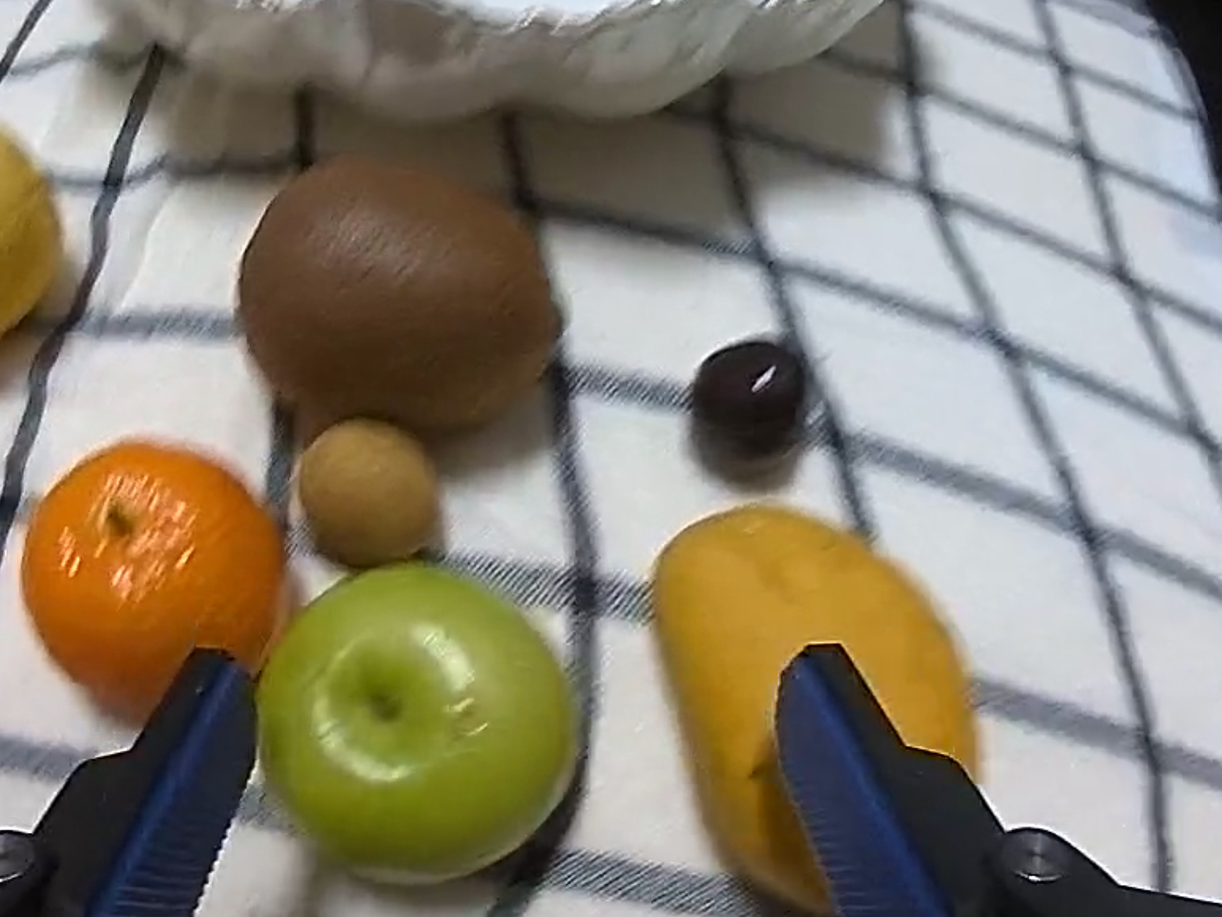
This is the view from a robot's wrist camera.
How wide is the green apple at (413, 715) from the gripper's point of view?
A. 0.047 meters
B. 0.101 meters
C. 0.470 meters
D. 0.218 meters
A.

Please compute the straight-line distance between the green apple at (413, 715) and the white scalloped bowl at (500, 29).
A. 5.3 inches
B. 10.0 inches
A.

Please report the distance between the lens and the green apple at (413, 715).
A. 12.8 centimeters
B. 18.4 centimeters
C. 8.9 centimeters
A.

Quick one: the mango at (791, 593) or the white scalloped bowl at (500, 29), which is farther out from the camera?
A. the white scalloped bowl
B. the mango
A.

